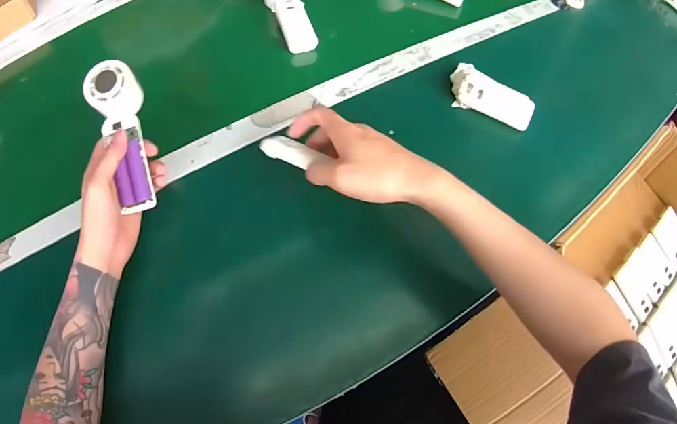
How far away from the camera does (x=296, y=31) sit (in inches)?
22.37

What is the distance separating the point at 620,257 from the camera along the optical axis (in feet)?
2.00

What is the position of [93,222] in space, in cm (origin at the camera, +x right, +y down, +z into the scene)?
(-22.9, 1.3, 34.4)

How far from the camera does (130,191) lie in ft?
1.29

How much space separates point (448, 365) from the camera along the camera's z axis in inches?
18.07

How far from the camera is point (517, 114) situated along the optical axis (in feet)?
1.67

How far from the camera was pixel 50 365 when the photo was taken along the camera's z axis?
0.961ft

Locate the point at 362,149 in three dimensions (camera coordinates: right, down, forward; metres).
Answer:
(0.021, -0.054, 0.361)

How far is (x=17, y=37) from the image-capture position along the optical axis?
0.58 meters

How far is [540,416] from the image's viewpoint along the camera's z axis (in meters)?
0.41

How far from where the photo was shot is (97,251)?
35.1cm
